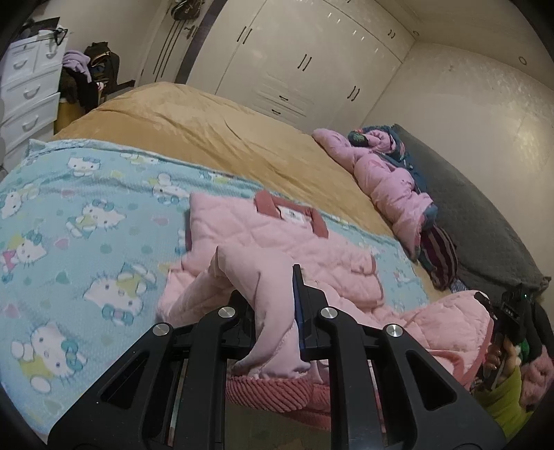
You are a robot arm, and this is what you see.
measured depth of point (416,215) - 86.2cm.
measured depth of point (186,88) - 119.8cm.
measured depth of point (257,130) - 114.4cm.
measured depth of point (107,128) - 47.3cm.
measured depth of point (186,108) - 90.9cm.
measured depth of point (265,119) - 144.1cm.
